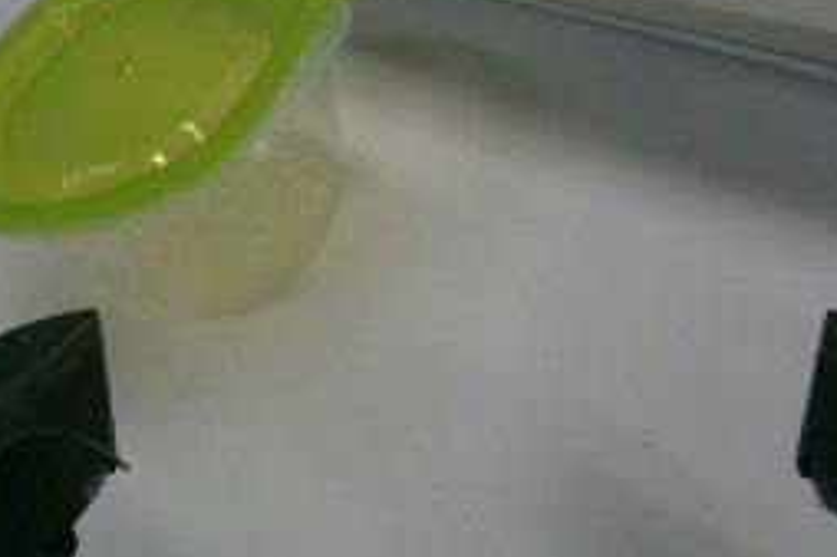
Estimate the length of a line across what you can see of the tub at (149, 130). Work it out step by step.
Physical size: about 10.0 cm
Edges: (11, 24), (340, 178)
Apparent size = sqrt((340 - 11)^2 + (178 - 24)^2) = 363 px
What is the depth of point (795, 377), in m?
0.146
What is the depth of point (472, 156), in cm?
20.6
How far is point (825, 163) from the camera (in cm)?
17.1
